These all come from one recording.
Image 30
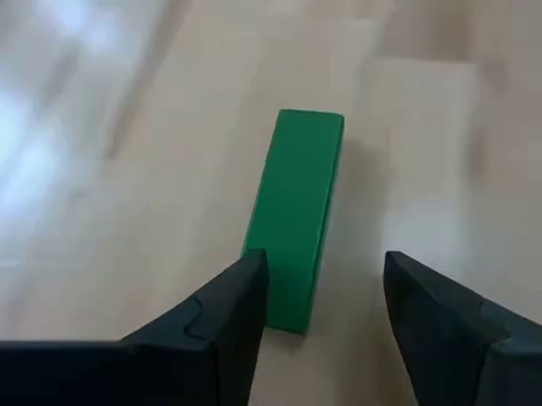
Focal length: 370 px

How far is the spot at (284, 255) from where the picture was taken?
90 millimetres.

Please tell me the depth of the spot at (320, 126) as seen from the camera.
99 millimetres.

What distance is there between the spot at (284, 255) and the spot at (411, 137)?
52 millimetres.

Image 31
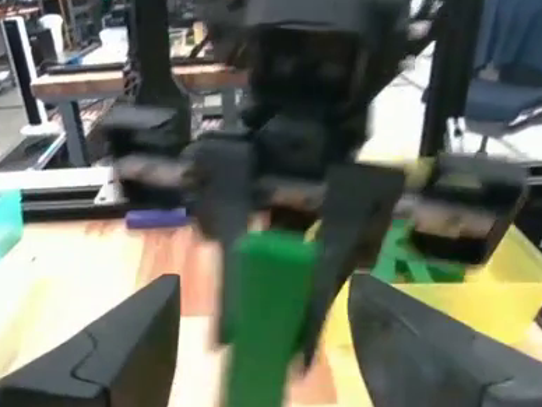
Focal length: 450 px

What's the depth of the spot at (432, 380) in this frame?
73 millimetres.

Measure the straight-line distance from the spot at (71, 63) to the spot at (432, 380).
1987 millimetres.

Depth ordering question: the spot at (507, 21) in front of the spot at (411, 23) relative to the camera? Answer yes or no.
No.

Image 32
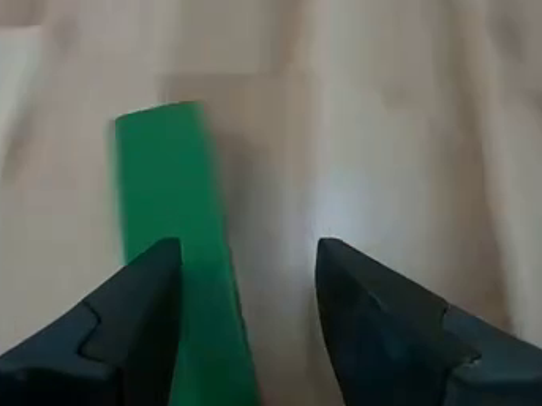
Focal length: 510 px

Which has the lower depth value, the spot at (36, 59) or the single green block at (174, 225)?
The single green block at (174, 225).

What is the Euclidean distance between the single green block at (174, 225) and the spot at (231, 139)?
34 millimetres.

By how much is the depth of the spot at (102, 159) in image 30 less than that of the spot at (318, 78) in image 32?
26 millimetres.

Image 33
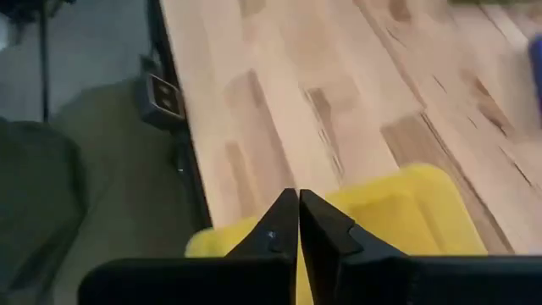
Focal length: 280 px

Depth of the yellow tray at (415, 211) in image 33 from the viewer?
219 millimetres.

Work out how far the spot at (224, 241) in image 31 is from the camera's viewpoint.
175 millimetres.

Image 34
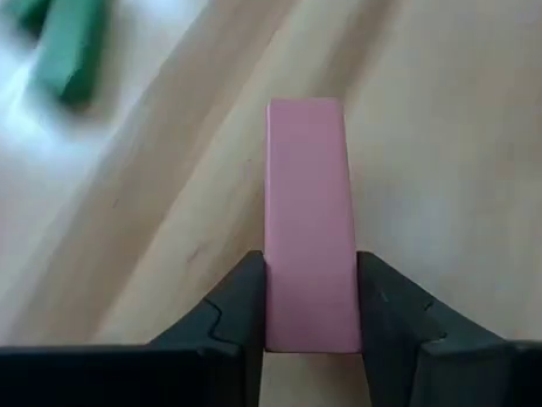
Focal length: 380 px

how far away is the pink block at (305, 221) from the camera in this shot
101 millimetres.

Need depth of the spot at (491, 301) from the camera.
109 millimetres.

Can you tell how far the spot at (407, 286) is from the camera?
83 millimetres.

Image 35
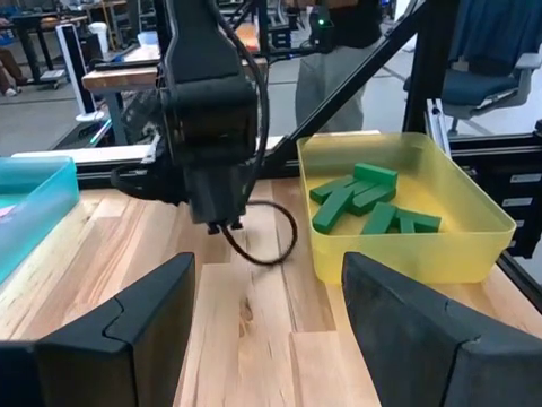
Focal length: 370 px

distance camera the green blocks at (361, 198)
503 millimetres.

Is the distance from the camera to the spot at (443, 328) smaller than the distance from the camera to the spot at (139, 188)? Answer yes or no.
Yes.

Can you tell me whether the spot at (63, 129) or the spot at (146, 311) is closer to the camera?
The spot at (146, 311).

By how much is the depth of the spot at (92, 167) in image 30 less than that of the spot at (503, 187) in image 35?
496 millimetres.

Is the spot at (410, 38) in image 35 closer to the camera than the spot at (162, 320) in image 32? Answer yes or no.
No.

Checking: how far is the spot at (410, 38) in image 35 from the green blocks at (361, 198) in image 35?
228 millimetres.

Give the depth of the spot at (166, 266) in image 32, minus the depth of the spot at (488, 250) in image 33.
-110 millimetres.

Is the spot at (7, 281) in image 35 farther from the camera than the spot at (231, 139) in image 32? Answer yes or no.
Yes.

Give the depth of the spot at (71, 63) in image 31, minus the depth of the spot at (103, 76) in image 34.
1600 millimetres.

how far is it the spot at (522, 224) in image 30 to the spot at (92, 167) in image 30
127 millimetres.

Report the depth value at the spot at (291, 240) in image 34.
100 millimetres.

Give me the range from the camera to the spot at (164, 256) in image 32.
93 millimetres.

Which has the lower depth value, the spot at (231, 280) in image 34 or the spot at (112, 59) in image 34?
The spot at (231, 280) in image 34.

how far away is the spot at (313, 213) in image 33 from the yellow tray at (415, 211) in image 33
172 millimetres.

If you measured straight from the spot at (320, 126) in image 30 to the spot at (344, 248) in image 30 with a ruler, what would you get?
34 millimetres.

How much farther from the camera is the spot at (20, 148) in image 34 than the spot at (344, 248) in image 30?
71 millimetres.

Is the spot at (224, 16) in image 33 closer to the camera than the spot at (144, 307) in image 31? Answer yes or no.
No.

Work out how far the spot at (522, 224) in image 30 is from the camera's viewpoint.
92 millimetres.

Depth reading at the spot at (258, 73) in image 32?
147 millimetres.

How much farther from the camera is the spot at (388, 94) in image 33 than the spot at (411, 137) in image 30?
144 millimetres.

